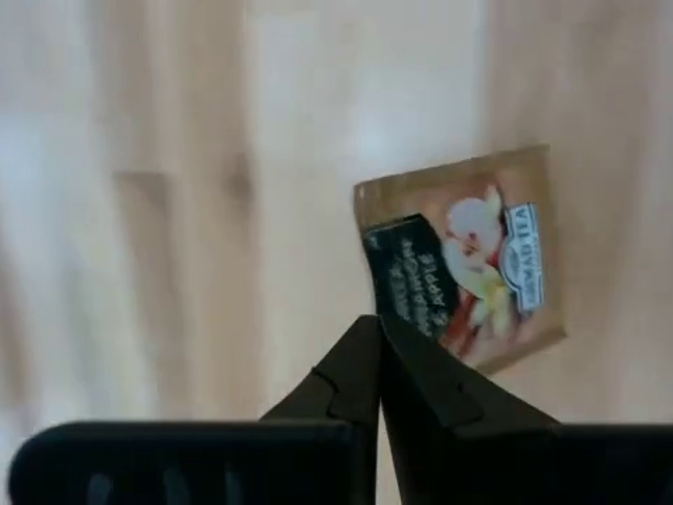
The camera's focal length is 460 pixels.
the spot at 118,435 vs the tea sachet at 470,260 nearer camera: The spot at 118,435
